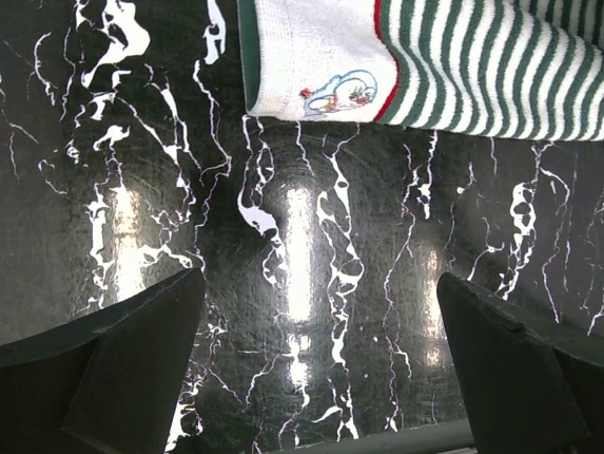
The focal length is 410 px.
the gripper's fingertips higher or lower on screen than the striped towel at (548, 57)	lower
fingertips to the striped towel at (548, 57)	21.1 centimeters
